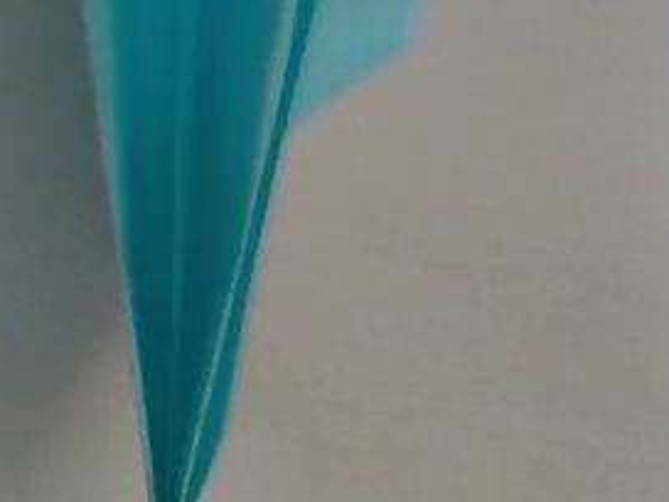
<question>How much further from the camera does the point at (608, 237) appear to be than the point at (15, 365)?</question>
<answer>Roughly 5.2 cm.</answer>
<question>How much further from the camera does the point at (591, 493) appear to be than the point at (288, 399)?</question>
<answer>Roughly 3.4 cm.</answer>
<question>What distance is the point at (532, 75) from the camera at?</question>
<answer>Somewhere near 17.1 cm.</answer>
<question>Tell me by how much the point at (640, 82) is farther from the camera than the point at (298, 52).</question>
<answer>That's about 3.3 cm.</answer>
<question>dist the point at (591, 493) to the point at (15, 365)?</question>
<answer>About 11.1 cm, straight-line.</answer>
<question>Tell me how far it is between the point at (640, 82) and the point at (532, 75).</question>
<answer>Just about 2.4 cm.</answer>
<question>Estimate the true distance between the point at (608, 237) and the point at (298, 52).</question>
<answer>Estimated: 6.9 cm.</answer>
